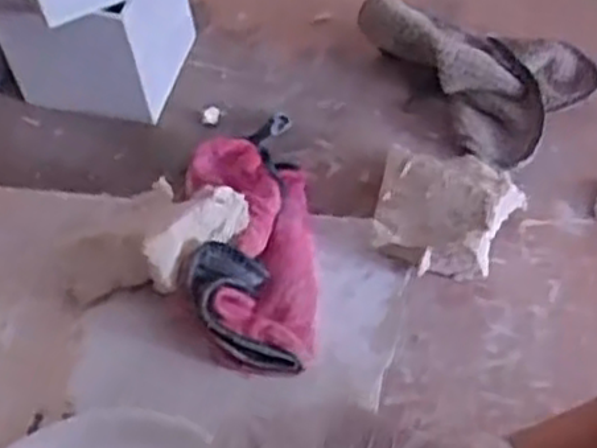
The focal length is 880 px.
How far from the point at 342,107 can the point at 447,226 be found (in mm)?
178

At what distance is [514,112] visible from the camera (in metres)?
0.70

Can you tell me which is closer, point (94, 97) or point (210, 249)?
point (210, 249)

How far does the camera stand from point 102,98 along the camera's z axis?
0.77 metres

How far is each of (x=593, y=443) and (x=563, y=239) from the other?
1.064 ft

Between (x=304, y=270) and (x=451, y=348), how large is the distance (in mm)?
121

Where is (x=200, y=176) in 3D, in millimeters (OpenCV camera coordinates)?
(-73, -35, 705)

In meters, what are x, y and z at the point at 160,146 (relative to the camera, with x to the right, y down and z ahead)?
(-0.110, -0.062, 0.760)

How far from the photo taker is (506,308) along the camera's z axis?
615 millimetres

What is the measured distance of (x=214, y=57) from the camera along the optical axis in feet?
2.69

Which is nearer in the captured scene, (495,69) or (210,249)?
(210,249)

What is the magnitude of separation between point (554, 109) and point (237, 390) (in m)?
0.35

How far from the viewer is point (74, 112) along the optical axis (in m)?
0.78

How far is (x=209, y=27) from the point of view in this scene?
0.84 m

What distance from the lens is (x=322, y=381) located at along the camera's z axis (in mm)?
585

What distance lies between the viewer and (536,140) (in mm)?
693

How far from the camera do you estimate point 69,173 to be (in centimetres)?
74.7

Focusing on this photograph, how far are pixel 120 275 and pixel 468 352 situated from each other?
0.814 ft

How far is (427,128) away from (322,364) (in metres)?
0.24

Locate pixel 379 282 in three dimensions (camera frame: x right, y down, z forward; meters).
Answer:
(0.061, 0.043, 0.639)
